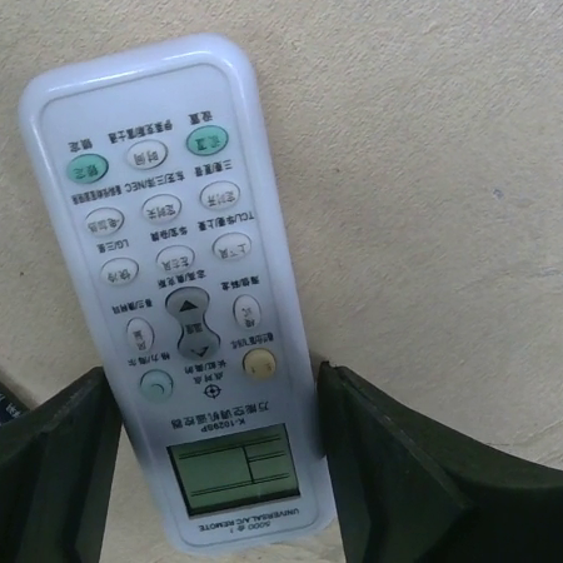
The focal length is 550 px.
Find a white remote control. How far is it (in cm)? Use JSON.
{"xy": [143, 130], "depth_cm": 10.6}
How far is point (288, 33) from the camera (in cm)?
12.3
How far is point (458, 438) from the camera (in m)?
0.085
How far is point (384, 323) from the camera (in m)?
0.151
